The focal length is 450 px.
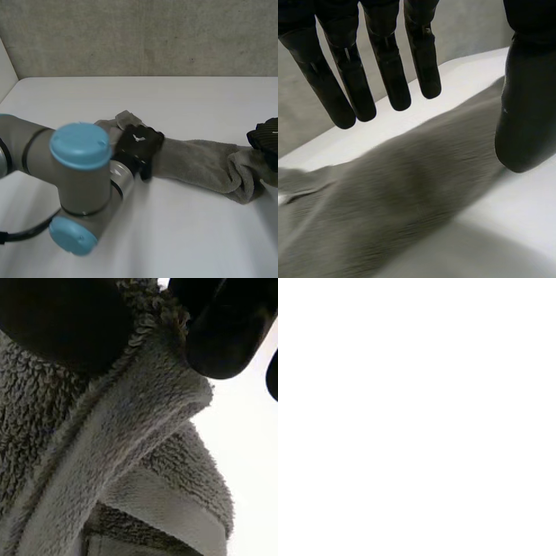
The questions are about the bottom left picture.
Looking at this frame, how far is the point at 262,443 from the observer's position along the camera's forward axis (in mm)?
395

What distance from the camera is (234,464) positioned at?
350 millimetres

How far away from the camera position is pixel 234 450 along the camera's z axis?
36.0 cm

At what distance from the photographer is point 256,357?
1.604 ft

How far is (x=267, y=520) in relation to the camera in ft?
1.100

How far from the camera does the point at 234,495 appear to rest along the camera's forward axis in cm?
32.7

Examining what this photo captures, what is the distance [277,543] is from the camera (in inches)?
12.95
